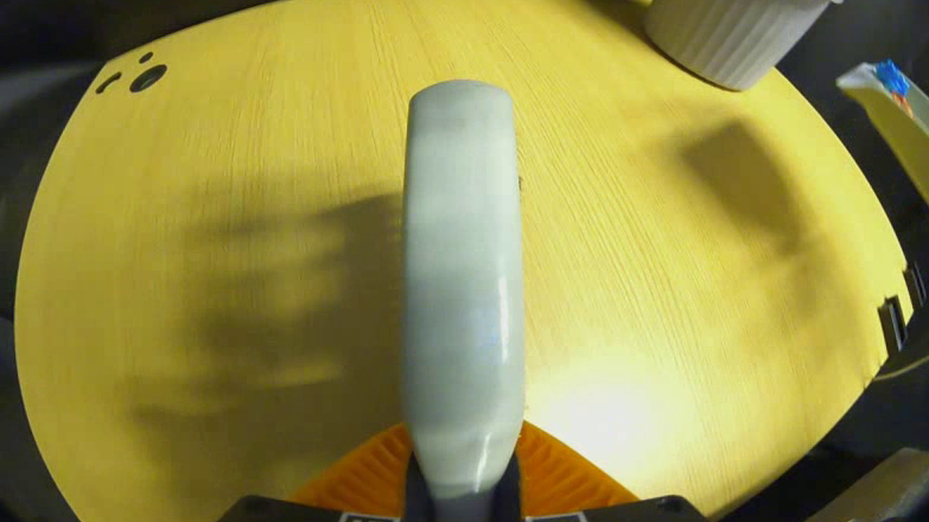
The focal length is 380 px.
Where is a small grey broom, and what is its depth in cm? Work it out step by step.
Pixel: (462, 266)
Endpoints: (402, 374), (525, 374)
Apparent span = 525 - 402 = 123 px
True span ~ 3.1 cm
Depth = focal length * true span / apparent span = 380 * 3.1 / 123 = 9.6 cm
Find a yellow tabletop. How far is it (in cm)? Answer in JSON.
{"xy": [230, 207], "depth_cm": 20.4}
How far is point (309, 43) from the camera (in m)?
0.253
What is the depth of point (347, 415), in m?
0.165
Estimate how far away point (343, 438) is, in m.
0.160
